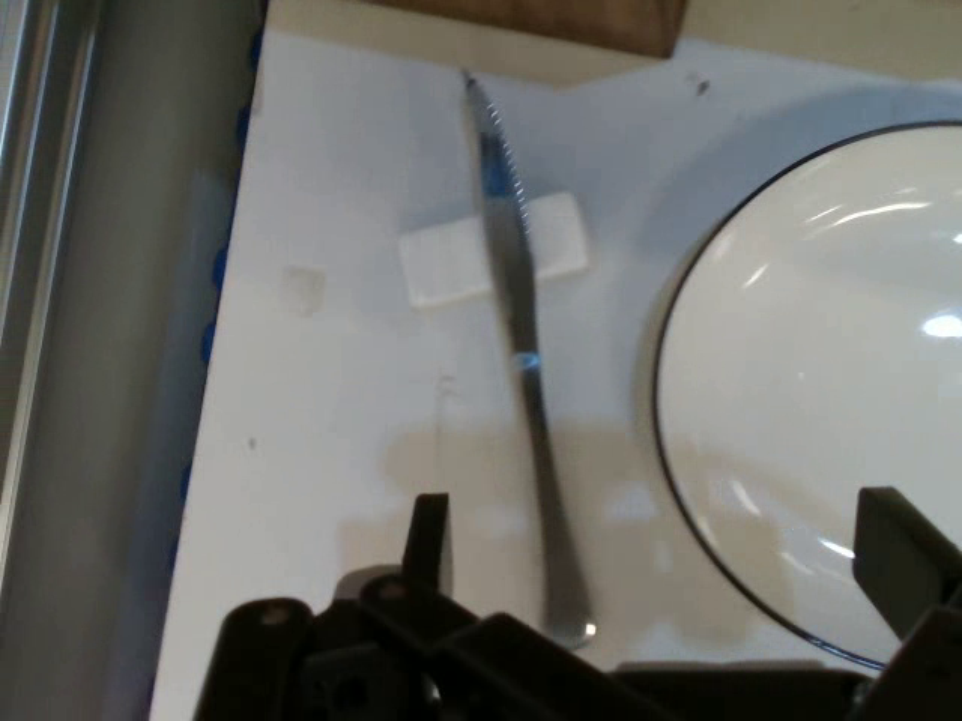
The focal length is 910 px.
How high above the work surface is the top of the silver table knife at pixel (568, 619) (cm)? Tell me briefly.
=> Its top is 1.6 centimetres up.
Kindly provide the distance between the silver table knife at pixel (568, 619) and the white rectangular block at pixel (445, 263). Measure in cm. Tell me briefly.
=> Roughly 14.8 centimetres in a straight line.
